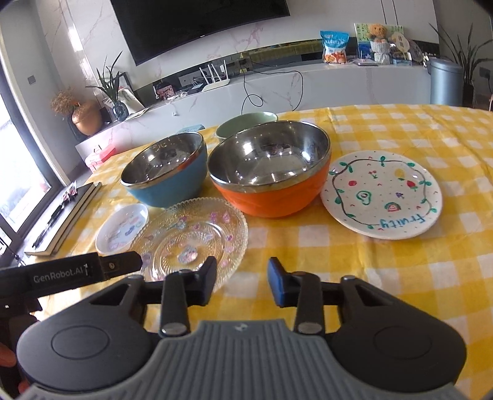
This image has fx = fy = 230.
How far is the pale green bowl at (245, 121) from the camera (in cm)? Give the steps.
Actual span ≈ 9.0 cm
Opposite edges: (215, 133), (272, 112)
Span in pixels = √((272 − 215)² + (133 − 112)²) = 61 px
Distance = focal length × actual span ÷ span in pixels = 230 × 9.0 ÷ 61 = 33.9 cm
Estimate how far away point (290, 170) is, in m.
0.232
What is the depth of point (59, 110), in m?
1.456
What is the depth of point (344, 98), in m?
1.184
